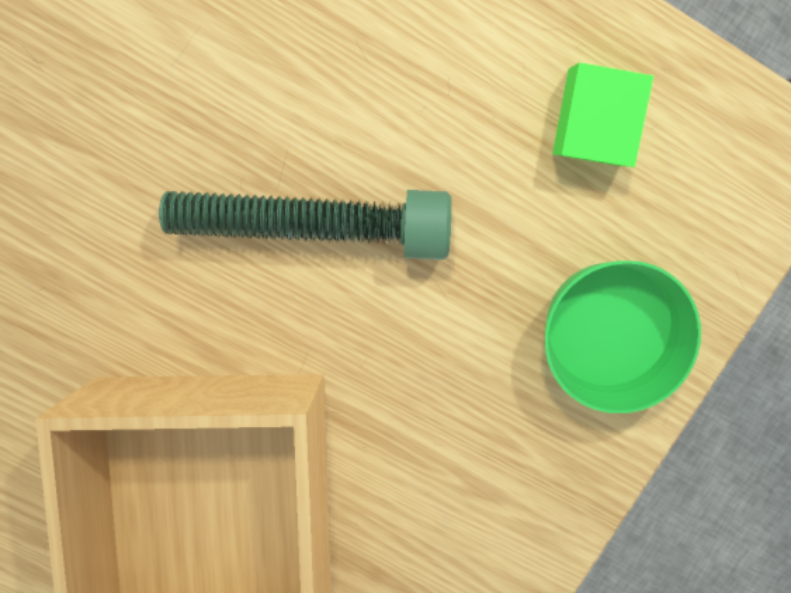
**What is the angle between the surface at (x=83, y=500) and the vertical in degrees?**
0

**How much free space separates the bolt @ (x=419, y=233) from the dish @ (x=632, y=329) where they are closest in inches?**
2

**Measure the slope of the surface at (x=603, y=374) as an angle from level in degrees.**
0

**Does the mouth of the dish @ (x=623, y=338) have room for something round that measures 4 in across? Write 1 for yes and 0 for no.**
0

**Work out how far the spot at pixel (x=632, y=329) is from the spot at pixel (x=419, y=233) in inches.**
5

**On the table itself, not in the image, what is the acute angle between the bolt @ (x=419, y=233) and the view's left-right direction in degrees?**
2

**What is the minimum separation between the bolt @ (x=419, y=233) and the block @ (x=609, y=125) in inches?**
2

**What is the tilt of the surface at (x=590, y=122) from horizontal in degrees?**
0

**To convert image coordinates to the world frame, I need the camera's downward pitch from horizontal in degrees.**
78

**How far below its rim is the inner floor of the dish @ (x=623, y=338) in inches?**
1

